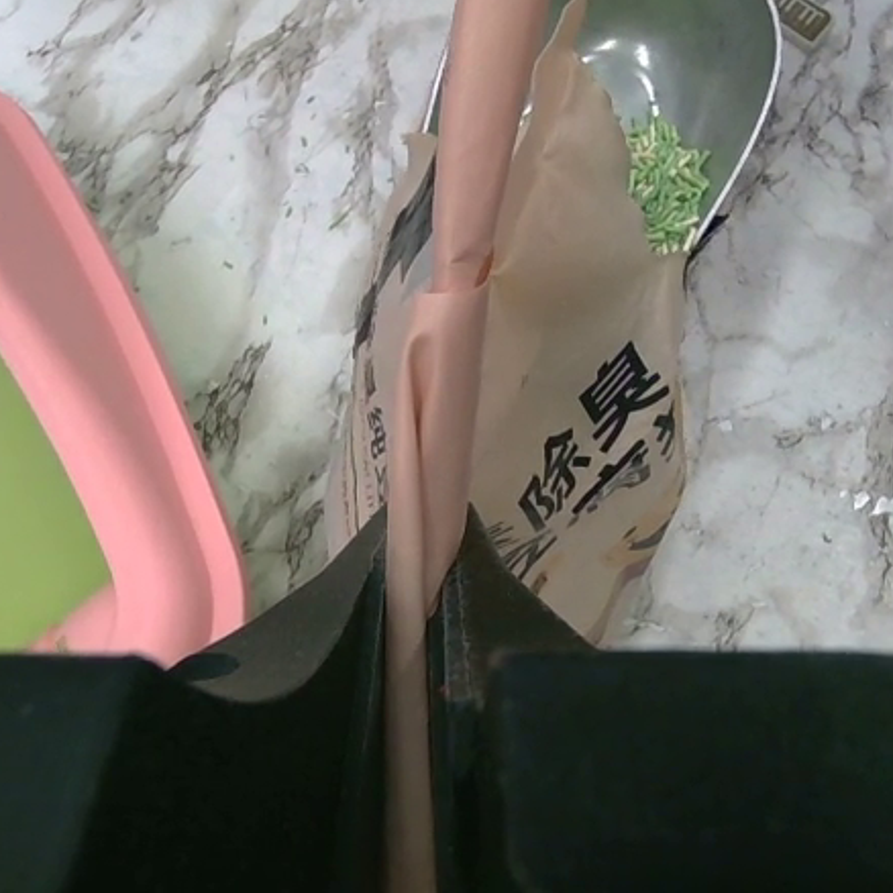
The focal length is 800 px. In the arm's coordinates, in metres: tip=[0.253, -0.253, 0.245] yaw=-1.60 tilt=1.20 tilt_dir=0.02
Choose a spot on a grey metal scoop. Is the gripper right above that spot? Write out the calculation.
Grey metal scoop: at (665, 56)
Spot straight below the gripper: (511, 618)
Gap right in the picture ≈ 0.059 m
Gap up in the picture ≈ 0.127 m
Picture right, in the arm's axes = (cos(yaw), sin(yaw)) = (cos(-1.60), sin(-1.60)) = (-0.029, -1.000)
Picture up, in the arm's axes = (-sin(yaw), cos(yaw)) = (1.000, -0.029)
Move = gap right · picture right + gap up · picture up = 0.059 · (-0.029, -1.000) + 0.127 · (1.000, -0.029) = (0.125, -0.063) m
Target = tip + move = (0.253, -0.253) + (0.125, -0.063) = (0.378, -0.316) m
Distance to move = √(0.125² + (-0.063)²) = 0.140 m
Lined up (within 0.02 m)? 0.140 ≥ 0.02, so no
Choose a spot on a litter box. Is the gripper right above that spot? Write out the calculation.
Litter box: at (9, 490)
Spot straight below the gripper: (511, 618)
Gap right in the picture ≈ -0.255 m
Gap up in the picture ≈ 0.069 m
Picture right, in the arm's axes = (cos(yaw), sin(yaw)) = (cos(-1.60), sin(-1.60)) = (-0.029, -1.000)
Picture up, in the arm's axes = (-sin(yaw), cos(yaw)) = (1.000, -0.029)
Move = gap right · picture right + gap up · picture up = -0.255 · (-0.029, -1.000) + 0.069 · (1.000, -0.029) = (0.076, 0.253) m
Target = tip + move = (0.253, -0.253) + (0.076, 0.253) = (0.329, 0.000) m
Distance to move = √(0.076² + 0.253²) = 0.264 m
Lined up (within 0.02 m)? 0.264 ≥ 0.02, so no
